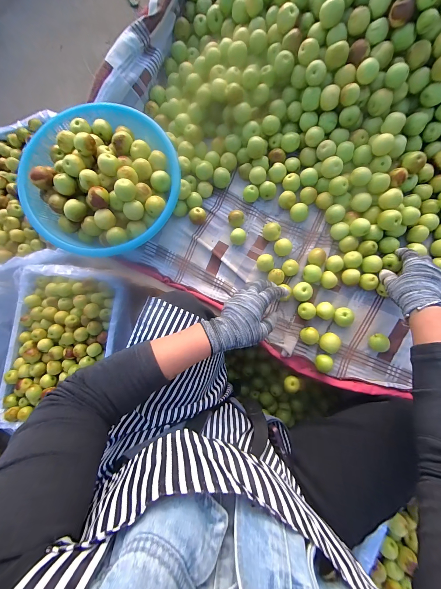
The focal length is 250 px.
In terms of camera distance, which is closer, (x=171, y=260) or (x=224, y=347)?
(x=224, y=347)

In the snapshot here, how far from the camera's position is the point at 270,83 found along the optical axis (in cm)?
45.8

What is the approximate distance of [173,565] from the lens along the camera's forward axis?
144mm

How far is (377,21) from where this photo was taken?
385 mm

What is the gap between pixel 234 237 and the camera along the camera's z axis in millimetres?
474

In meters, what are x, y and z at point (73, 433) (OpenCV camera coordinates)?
(-0.141, 0.134, 0.236)

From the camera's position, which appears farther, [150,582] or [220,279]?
[220,279]

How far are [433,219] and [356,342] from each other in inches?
10.02

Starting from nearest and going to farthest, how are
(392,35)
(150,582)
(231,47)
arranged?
(150,582), (392,35), (231,47)

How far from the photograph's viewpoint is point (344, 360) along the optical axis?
44.9 centimetres

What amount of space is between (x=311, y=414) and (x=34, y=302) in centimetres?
76.3

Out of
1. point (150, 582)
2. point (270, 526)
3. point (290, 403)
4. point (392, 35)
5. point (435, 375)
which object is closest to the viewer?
point (150, 582)

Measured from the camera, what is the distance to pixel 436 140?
446 mm

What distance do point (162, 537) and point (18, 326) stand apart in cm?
68.6

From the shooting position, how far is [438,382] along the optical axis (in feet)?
0.927

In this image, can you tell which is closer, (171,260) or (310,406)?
(171,260)

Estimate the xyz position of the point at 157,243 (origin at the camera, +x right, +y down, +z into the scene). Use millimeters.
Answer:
(-131, -106, 506)

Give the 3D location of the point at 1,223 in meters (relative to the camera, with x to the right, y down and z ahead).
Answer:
(-0.583, -0.188, 0.652)

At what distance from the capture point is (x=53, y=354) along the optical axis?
0.602m

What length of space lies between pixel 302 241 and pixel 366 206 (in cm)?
12.4

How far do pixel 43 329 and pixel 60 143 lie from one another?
17.38 inches

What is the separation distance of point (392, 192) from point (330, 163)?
0.116 meters

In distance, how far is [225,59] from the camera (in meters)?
0.469
